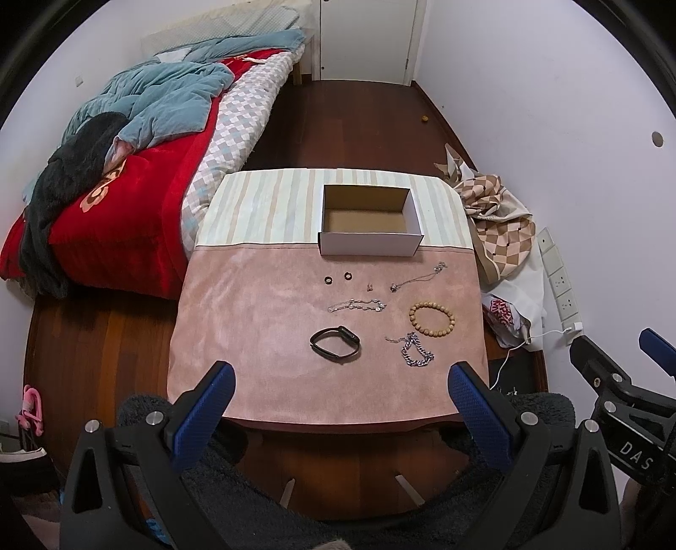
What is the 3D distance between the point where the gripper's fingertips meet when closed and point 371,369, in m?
0.281

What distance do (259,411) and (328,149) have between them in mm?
1353

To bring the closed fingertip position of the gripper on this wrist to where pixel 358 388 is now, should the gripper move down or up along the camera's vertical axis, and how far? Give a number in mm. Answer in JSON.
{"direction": "down", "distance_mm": 121}

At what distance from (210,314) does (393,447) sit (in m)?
0.660

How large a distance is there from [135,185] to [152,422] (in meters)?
0.703

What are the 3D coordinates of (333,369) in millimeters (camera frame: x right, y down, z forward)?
(-10, 128, 388)

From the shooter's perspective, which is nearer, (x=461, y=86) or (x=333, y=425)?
(x=333, y=425)

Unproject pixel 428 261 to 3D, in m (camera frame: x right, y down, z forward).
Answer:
(0.171, -0.050, 0.482)

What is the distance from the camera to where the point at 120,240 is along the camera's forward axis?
48.3cm

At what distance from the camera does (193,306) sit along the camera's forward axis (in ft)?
1.373

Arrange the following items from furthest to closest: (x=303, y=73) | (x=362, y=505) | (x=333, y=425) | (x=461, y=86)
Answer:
(x=303, y=73), (x=461, y=86), (x=362, y=505), (x=333, y=425)

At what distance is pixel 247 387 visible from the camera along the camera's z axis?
14.44 inches

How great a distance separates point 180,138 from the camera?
584mm

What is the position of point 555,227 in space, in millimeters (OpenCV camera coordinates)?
(787, -217, 685)

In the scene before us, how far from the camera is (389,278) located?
46.2 cm

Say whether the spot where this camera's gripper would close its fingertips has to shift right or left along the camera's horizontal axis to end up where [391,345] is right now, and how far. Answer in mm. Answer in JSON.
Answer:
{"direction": "right", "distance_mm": 84}

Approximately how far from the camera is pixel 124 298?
85.0 centimetres

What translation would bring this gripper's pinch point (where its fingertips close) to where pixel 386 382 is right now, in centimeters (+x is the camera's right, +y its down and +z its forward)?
(7.3, 11.5, 25.1)

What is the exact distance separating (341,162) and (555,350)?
4.305ft

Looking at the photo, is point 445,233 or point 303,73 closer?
point 445,233

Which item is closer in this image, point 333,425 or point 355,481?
point 333,425

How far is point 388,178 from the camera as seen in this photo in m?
0.578

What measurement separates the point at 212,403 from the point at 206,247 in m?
0.467

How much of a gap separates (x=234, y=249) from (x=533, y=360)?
108.9cm

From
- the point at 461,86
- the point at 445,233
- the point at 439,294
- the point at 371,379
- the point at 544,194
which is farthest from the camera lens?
the point at 461,86

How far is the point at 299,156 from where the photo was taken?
1.266m

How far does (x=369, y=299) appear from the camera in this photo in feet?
1.452
